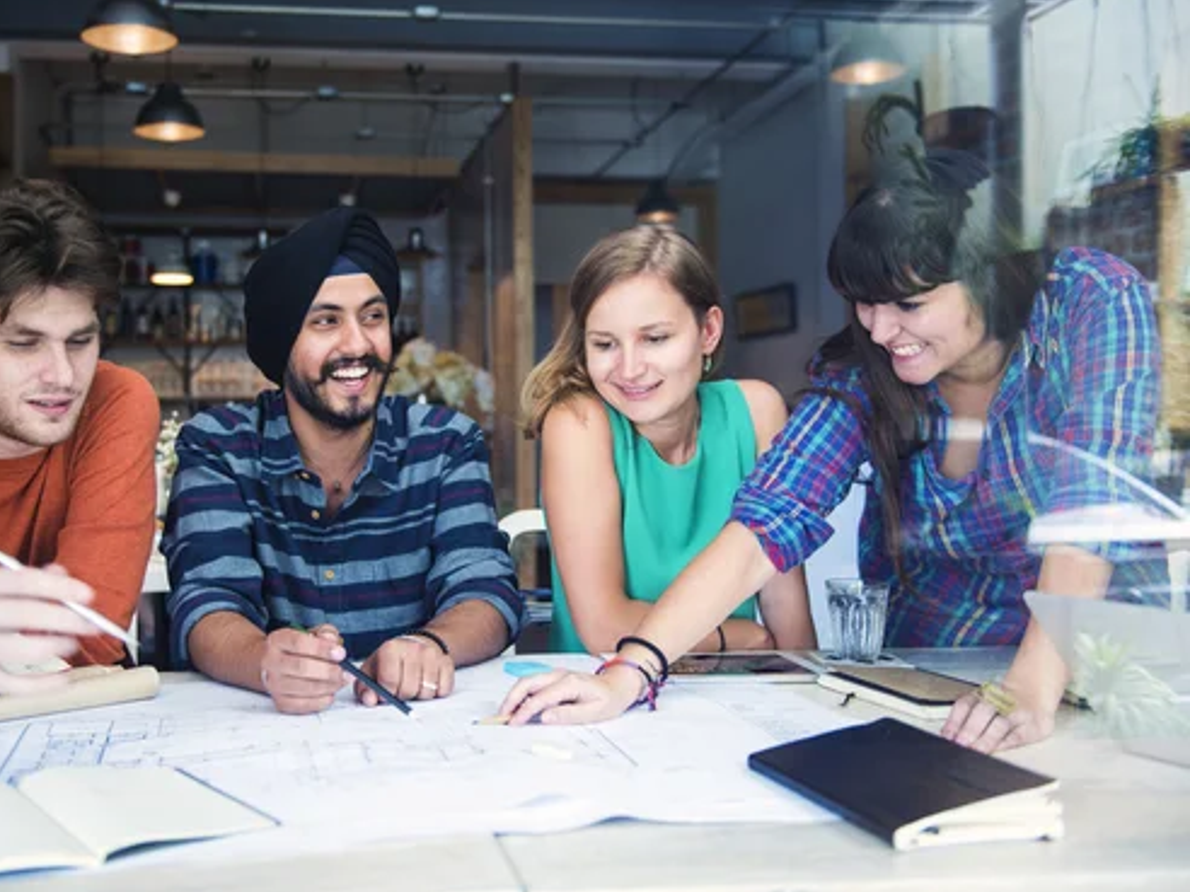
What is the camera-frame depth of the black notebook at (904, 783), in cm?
86.5
